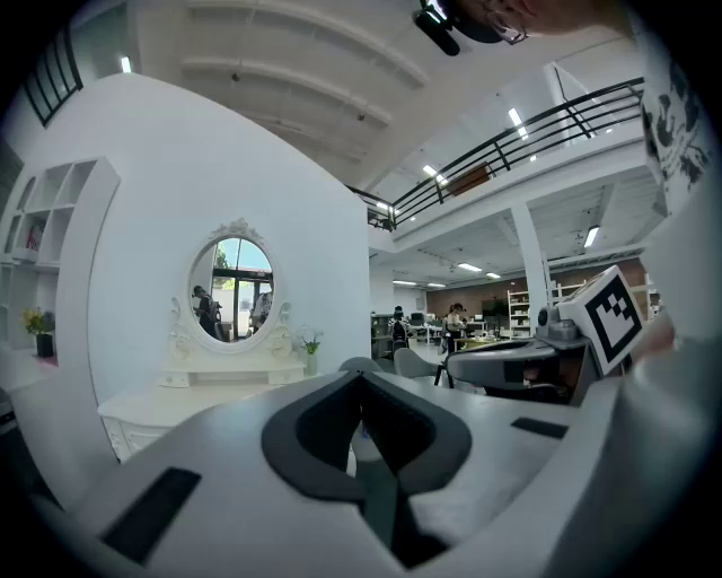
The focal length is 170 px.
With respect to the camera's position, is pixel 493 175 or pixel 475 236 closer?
pixel 493 175

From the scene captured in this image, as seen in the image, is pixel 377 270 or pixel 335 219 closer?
pixel 335 219

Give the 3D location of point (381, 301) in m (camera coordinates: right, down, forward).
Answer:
(0.573, 0.344, 4.660)

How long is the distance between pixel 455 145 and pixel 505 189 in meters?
2.221

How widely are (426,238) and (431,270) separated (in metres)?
1.907

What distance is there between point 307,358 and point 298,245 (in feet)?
2.237

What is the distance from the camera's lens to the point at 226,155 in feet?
2.545

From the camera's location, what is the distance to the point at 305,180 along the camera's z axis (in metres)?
1.098

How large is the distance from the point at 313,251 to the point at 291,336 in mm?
550

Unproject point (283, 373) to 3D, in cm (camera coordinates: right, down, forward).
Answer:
(-38.2, 41.4, 75.3)

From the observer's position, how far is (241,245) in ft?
2.751

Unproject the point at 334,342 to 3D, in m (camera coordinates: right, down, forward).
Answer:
(-0.175, 0.352, 1.093)

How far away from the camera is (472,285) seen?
543.9 centimetres

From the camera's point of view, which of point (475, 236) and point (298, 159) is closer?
point (298, 159)

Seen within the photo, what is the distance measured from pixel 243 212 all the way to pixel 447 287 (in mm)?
5784

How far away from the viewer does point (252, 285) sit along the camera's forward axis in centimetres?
85.8

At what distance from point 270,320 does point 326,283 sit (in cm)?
41.8

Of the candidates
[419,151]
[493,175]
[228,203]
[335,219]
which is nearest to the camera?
[228,203]

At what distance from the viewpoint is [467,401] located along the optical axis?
61mm

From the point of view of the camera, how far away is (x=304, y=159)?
1.114 metres

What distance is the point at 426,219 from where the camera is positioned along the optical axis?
3.160 m

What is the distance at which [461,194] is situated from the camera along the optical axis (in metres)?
2.500

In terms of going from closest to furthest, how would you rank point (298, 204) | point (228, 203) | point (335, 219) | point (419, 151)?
point (228, 203), point (298, 204), point (335, 219), point (419, 151)
